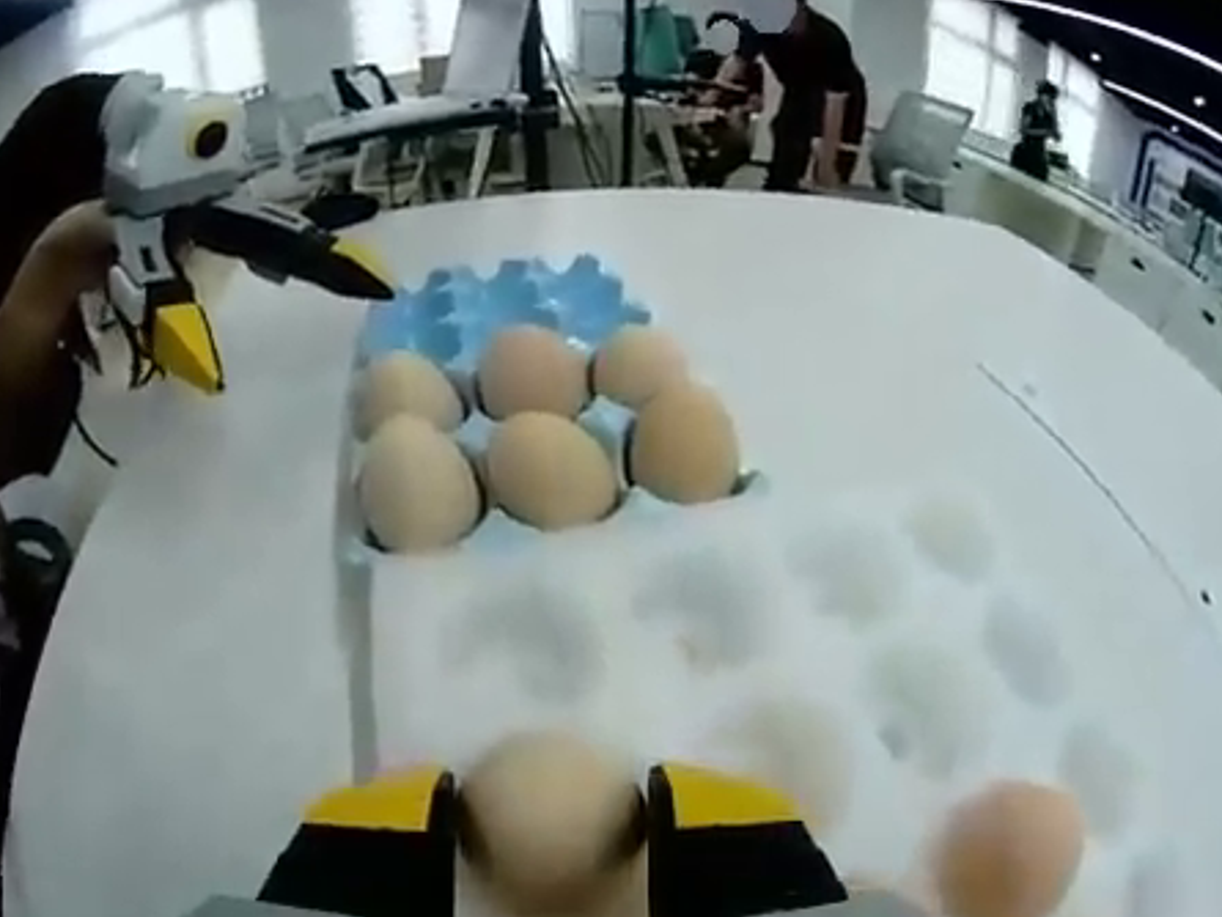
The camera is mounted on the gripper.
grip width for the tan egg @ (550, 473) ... 44mm
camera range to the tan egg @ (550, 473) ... 193mm
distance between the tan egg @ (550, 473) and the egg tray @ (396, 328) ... 166mm
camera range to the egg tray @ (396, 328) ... 306mm
